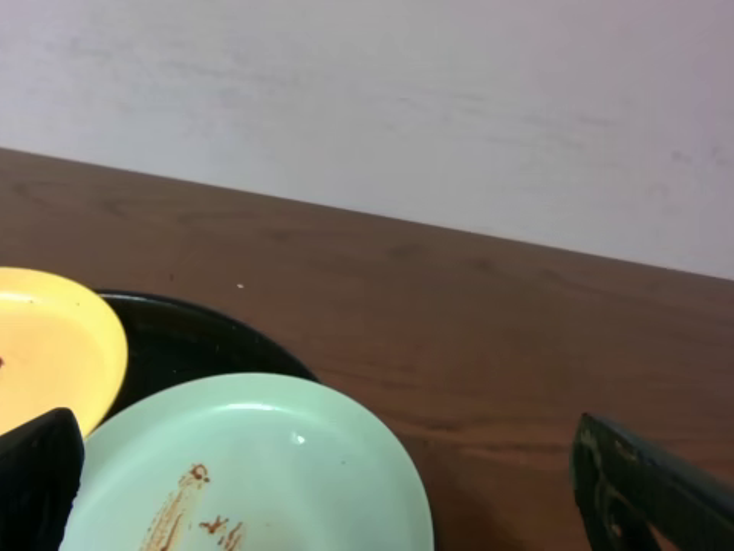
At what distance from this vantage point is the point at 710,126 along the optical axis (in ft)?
1.852

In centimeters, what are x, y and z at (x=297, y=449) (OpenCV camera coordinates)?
(-4.0, 9.8, 27.8)

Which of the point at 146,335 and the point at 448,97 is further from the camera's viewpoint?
the point at 448,97

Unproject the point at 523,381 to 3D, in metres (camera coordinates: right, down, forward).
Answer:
(0.121, 0.083, 0.401)

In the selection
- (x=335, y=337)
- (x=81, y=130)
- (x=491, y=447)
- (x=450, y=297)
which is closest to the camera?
(x=491, y=447)

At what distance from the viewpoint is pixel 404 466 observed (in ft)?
0.828

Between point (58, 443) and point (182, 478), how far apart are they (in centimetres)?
19.3

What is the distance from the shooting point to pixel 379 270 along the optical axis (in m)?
0.516

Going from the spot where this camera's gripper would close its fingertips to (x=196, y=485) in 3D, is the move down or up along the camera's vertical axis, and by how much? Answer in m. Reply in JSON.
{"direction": "down", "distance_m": 0.076}

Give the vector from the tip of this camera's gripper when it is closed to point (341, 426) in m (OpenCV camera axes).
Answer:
(-0.005, 0.051, 0.187)

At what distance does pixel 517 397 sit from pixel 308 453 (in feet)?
0.593

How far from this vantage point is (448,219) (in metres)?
0.630

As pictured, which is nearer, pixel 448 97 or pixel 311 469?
pixel 311 469

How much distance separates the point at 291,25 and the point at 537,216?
1.184ft

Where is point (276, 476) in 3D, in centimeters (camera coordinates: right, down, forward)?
(-5.0, 10.9, 26.5)

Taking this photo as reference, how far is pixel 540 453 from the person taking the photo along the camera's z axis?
1.105ft

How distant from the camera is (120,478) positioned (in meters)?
0.245

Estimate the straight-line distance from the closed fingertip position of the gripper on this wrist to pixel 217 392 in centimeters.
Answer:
21.4

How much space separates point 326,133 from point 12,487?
0.548m

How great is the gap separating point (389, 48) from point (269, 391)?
40.2cm

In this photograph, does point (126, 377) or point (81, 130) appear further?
point (81, 130)

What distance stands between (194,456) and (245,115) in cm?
42.4

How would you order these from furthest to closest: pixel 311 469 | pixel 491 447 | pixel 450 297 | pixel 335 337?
pixel 450 297, pixel 335 337, pixel 491 447, pixel 311 469

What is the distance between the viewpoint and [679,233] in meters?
0.624

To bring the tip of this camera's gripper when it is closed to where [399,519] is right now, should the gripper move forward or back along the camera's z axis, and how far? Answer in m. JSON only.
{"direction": "forward", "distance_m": 0.143}

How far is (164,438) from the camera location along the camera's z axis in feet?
0.879

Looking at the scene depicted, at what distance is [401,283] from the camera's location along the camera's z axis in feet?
1.645
